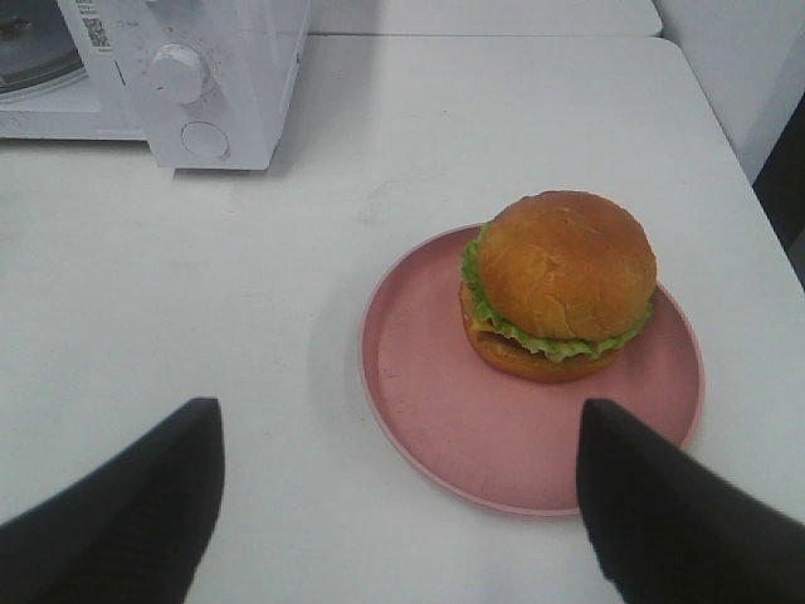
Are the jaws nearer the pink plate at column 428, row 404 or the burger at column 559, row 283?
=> It would be the burger.
